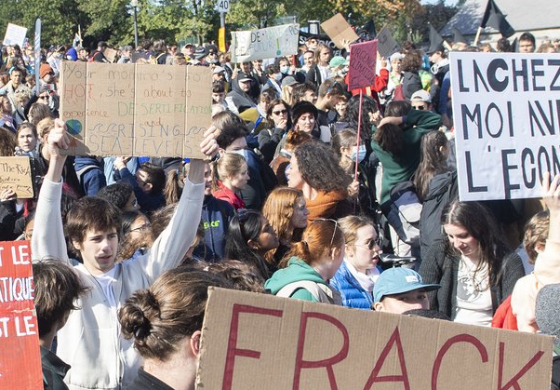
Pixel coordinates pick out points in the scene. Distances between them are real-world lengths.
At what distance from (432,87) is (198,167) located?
11.3m

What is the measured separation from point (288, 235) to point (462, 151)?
58.8 inches

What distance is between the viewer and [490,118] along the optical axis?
19.2 feet

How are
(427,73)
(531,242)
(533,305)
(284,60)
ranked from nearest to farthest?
(533,305), (531,242), (427,73), (284,60)

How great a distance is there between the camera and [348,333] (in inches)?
89.5

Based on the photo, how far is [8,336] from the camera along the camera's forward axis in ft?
11.3

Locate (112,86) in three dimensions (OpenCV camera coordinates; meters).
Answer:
(-1.02, -0.66, 6.75)

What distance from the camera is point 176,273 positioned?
128 inches

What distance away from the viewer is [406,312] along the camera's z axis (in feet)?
15.3

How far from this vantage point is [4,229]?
8.20 meters

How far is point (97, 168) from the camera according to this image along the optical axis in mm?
9289

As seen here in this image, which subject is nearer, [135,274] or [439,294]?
[135,274]

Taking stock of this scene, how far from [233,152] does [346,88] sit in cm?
771

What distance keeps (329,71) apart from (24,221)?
14110 mm

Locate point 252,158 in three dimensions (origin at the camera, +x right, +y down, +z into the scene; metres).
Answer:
(-0.24, -0.31, 9.49)

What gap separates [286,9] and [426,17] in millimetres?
18080

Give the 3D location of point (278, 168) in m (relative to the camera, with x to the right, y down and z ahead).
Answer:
(-0.01, -0.25, 10.21)

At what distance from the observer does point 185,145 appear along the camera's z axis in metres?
6.76

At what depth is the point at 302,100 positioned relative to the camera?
11.8 metres

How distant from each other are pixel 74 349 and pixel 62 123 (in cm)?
122

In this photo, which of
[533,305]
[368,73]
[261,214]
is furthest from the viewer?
[368,73]

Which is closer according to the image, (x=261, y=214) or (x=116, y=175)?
(x=261, y=214)

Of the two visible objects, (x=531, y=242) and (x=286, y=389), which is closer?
(x=286, y=389)
